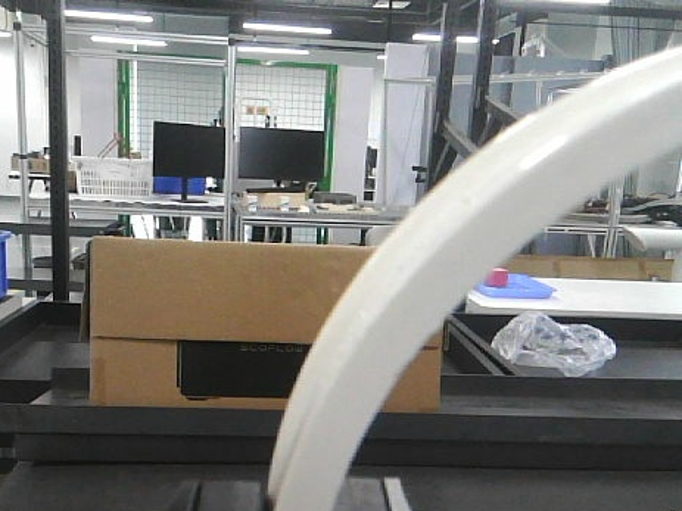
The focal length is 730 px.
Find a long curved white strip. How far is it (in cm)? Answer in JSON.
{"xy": [670, 96], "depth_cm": 7.2}
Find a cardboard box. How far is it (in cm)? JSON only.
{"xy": [199, 324], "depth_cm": 91.5}
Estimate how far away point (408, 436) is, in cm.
94.1
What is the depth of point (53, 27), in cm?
174.3
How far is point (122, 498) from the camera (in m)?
0.849
